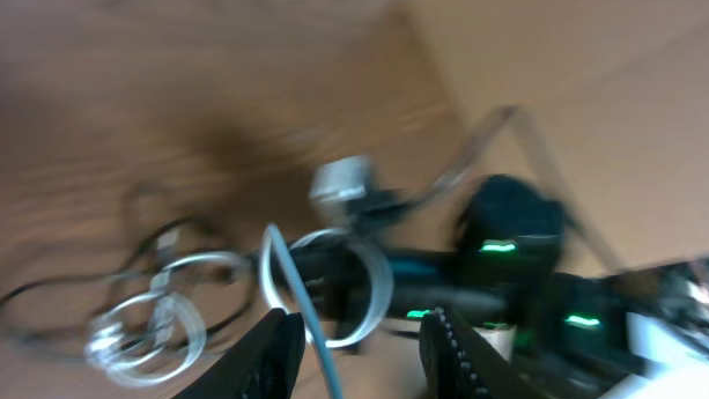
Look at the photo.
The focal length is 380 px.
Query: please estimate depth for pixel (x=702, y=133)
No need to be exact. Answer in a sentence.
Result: Seen from the camera, pixel (x=702, y=133) lies at a depth of 66 cm.
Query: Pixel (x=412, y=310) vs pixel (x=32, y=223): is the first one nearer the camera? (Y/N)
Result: Y
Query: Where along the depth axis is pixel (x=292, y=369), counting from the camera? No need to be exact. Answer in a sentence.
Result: Looking through the camera, pixel (x=292, y=369) is about 10 cm away.
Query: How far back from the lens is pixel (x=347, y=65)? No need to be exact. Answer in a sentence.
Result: Along the camera's viewing axis, pixel (x=347, y=65) is 68 cm out.
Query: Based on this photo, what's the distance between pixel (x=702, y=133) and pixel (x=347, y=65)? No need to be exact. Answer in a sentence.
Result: As the crow flies, pixel (x=702, y=133) to pixel (x=347, y=65) is 66 cm.
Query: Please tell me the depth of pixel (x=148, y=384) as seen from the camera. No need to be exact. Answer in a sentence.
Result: Looking through the camera, pixel (x=148, y=384) is about 33 cm away.
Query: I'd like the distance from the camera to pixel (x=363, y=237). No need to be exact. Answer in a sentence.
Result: The distance from the camera to pixel (x=363, y=237) is 24 cm.
